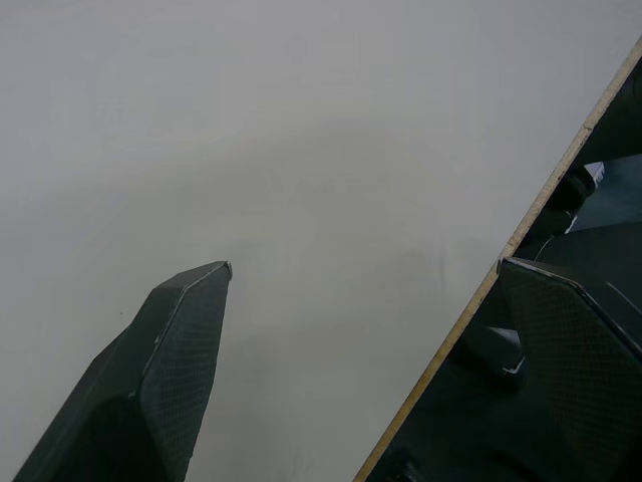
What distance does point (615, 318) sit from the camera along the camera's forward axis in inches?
2.49

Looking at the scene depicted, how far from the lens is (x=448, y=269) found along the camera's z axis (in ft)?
0.391

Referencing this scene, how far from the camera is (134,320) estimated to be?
0.068m

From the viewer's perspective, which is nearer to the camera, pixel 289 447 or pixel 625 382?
pixel 625 382

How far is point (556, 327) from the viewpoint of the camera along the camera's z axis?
0.077 metres

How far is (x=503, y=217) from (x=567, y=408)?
0.065m

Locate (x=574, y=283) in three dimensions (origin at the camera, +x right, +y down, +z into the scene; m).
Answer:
(0.047, 0.007, 0.073)

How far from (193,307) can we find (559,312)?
7.0 centimetres

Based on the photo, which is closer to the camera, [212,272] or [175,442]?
[175,442]

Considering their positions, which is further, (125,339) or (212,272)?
(212,272)

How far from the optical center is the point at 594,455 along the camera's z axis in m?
0.067

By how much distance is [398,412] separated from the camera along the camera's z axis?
10.6 centimetres

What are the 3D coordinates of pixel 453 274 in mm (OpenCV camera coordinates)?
(40, 9, 119)

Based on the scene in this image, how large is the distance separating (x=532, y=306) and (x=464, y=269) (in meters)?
0.033

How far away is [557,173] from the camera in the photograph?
0.422ft

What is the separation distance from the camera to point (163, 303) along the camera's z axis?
7.1cm

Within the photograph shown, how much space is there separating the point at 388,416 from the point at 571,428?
4.5 centimetres

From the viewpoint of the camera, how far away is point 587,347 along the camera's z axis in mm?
67

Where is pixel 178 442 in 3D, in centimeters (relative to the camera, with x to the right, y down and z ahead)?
(-2.4, 3.3, 6.6)
